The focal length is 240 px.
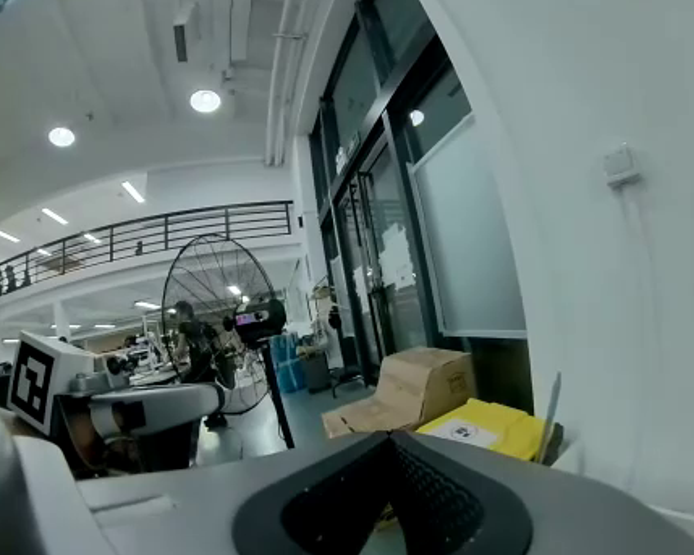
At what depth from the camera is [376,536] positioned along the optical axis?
73.0 centimetres

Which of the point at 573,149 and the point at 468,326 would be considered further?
the point at 468,326

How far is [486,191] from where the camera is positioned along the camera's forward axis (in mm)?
1119

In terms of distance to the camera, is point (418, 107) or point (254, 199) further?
point (254, 199)

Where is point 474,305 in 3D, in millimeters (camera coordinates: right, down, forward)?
(741, 148, 1292)

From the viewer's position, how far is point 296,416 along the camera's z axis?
8.506 feet

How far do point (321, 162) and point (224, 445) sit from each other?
168.18 inches

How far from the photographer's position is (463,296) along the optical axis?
1382 mm

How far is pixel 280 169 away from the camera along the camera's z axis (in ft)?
17.55

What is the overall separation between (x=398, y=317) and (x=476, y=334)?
92.4 centimetres

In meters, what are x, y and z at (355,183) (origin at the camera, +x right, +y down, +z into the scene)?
(0.069, -1.019, 2.637)

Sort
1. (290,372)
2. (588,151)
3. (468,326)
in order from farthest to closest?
(290,372), (468,326), (588,151)

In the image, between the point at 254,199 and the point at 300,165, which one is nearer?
the point at 300,165

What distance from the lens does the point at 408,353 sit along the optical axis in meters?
1.39

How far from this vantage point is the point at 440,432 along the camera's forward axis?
0.65 meters

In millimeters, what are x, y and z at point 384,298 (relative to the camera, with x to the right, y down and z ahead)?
(360, 202, 2366)

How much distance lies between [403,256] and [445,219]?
1.788 ft

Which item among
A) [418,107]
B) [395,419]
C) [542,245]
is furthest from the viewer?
[418,107]

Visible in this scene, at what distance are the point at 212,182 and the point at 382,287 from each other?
4.61m

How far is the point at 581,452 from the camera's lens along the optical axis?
1.341 feet

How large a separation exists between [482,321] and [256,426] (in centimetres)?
273.0

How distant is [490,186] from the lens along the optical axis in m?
1.08

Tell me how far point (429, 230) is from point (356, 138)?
1.33 metres
